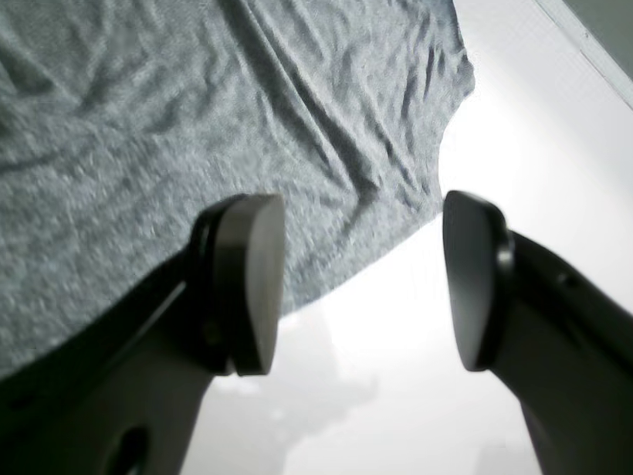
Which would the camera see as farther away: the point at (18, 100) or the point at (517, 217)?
the point at (517, 217)
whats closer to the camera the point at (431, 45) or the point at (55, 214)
the point at (55, 214)
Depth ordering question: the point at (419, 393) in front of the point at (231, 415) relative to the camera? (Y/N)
N
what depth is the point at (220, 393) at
234 millimeters
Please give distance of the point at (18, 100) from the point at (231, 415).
196 millimeters
